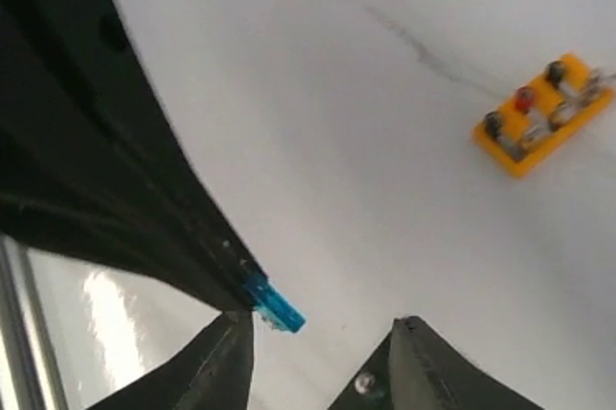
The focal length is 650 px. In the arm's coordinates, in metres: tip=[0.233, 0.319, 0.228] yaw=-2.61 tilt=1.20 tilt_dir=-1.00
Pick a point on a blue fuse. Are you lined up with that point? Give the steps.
Blue fuse: at (274, 310)
Where the gripper would land if lowered vertically: (370, 406)
Offset right in the image ≈ -0.013 m
Offset up in the image ≈ 0.011 m
Image right, in the arm's axes = (cos(yaw), sin(yaw)) = (cos(-2.61), sin(-2.61)) = (-0.862, -0.507)
Image up, in the arm's axes = (-sin(yaw), cos(yaw)) = (0.507, -0.862)
Move = offset right × image right + offset up × image up = -0.013 × (-0.862, -0.507) + 0.011 × (0.507, -0.862) = (0.017, -0.003) m
Target = tip + move = (0.233, 0.319) + (0.017, -0.003) = (0.250, 0.316) m
Length of the move = √(0.017² + (-0.003)²) = 0.017 m
Lined up (within 0.02 m)? 0.017 < 0.02, so yes
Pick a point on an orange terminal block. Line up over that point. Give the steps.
Orange terminal block: at (570, 93)
Where the gripper would land if lowered vertically: (370, 406)
Offset right in the image ≈ 0.120 m
Offset up in the image ≈ 0.173 m
Image right, in the arm's axes = (cos(yaw), sin(yaw)) = (cos(-2.61), sin(-2.61)) = (-0.862, -0.507)
Image up, in the arm's axes = (-sin(yaw), cos(yaw)) = (0.507, -0.862)
Move = offset right × image right + offset up × image up = 0.120 × (-0.862, -0.507) + 0.173 × (0.507, -0.862) = (-0.016, -0.210) m
Target = tip + move = (0.233, 0.319) + (-0.016, -0.210) = (0.217, 0.109) m
Length of the move = √((-0.016)² + (-0.210)²) = 0.211 m
Already lined up (within 0.02 m)? 0.211 ≥ 0.02, so no
